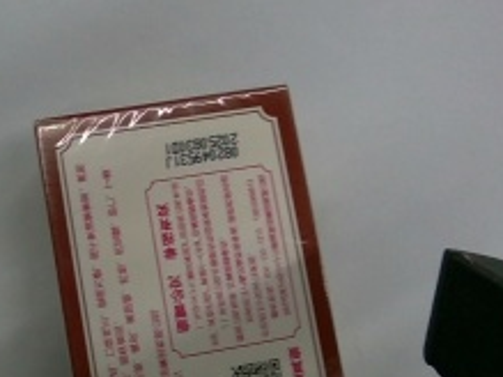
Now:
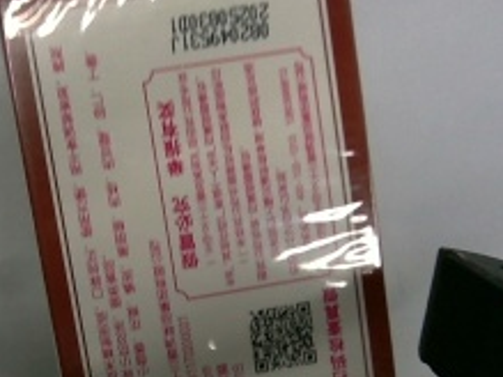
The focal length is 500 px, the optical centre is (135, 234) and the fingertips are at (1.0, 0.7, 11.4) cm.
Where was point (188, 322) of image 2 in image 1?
[182, 376]
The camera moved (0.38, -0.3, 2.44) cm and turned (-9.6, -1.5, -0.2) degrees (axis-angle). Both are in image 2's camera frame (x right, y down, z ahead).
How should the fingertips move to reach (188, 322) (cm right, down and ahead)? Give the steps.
Match in image 1: (182, 376)
Lens distortion: small
Corrected for the turn = (182, 376) rotated by (9.6, 1.5, 0.2) degrees = (193, 289)
Parallax in y = 289 - 322 = -33 px
Pixels from centre = 289 - 234 = 55 px
Depth = (focal length · move down - pixels from centre · move ahead) / parallax = (500 · (-0.3) - 55 · 2.44) / (-33) = (-150 - 134.2) / (-33) = -284.2 / (-33) = 8.6 cm
Right of the camera = (x - centre x) · depth / focal length = (188 - 135) · 8.6 / 500 = 0.9 cm
Down from the camera = (y - centre y) · depth / focal length = (322 - 234) · 8.6 / 500 = 1.5 cm
From the fingertips = (right, down, depth) - fingertips = (0.9, 1.5, 8.6) - (1.0, 0.7, 11.4) = (-0.1, 0.8, -2.8) cm
Is that point where the fingertips would close? maybe
